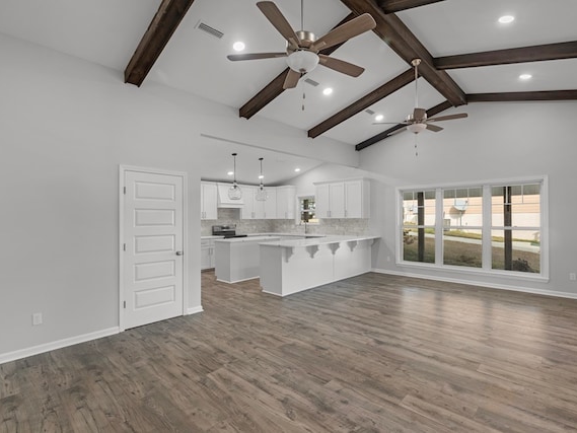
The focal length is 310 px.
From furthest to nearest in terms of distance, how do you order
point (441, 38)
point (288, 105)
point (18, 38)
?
point (288, 105) → point (441, 38) → point (18, 38)

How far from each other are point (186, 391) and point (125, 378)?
658 mm

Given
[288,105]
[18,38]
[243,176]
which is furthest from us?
[243,176]

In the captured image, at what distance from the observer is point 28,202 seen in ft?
10.9

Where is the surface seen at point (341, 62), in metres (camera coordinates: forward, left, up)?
(2.90, -0.50, 1.45)

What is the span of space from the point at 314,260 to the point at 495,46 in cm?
444

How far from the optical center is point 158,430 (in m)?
2.12

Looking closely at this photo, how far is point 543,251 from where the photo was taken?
215 inches

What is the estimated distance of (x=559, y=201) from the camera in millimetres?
5244

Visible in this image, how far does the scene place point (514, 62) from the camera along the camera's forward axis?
4.06 meters

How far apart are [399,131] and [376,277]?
10.8 feet

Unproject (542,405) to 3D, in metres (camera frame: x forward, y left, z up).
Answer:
(2.28, -1.92, -1.43)

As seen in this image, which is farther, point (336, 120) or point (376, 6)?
point (336, 120)

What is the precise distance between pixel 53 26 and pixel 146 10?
0.95 m

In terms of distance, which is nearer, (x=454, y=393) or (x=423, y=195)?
(x=454, y=393)

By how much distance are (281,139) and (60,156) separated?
3515 mm

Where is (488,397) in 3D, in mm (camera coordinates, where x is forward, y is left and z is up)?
(2405, -1588, -1433)

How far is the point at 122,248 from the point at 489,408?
4.09 metres

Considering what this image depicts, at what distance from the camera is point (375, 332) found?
3.79 meters

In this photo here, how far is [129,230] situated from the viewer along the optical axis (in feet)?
13.2

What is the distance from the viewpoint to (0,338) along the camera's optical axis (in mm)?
3187

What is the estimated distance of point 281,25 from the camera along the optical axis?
2415mm

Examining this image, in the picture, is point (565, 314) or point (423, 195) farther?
point (423, 195)
